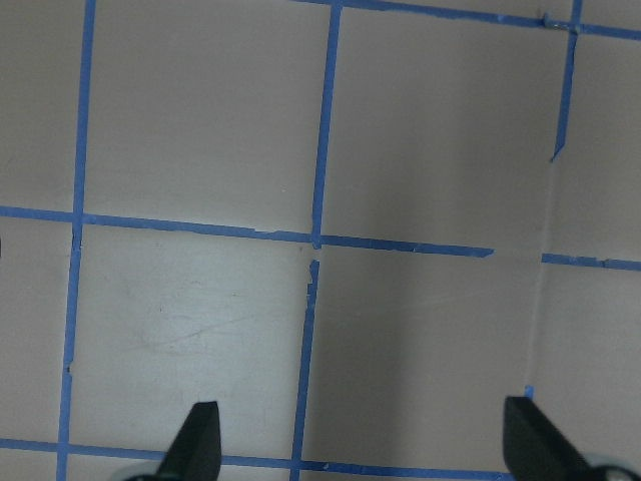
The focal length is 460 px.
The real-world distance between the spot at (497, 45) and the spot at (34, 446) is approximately 62.6 centimeters.
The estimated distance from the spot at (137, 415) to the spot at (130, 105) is 31.4 centimeters.
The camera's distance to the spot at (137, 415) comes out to 47.7 centimeters.
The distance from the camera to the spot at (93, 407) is 47.5 centimeters.
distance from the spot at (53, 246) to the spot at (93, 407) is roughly 16.9 centimeters
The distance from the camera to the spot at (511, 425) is 13.9 centimeters.
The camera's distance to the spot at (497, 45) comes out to 47.1 centimeters.
